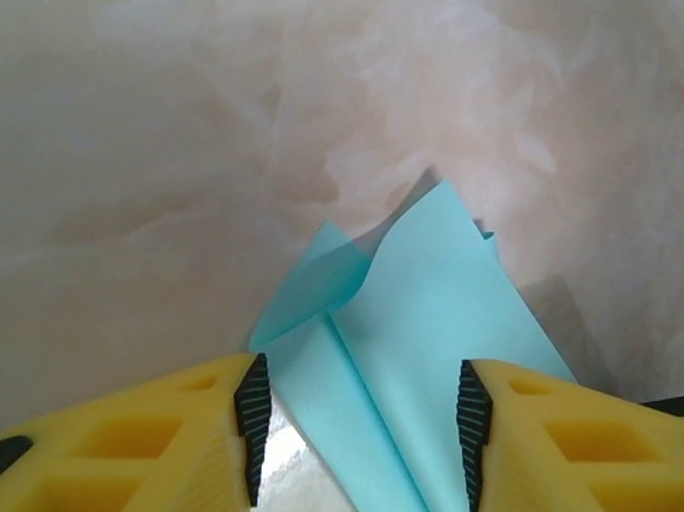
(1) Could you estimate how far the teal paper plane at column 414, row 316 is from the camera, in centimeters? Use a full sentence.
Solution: Measured from the camera, the teal paper plane at column 414, row 316 is 12.0 cm away.
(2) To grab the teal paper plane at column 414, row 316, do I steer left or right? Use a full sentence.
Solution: Relative to my fingers, the teal paper plane at column 414, row 316 is on my right.
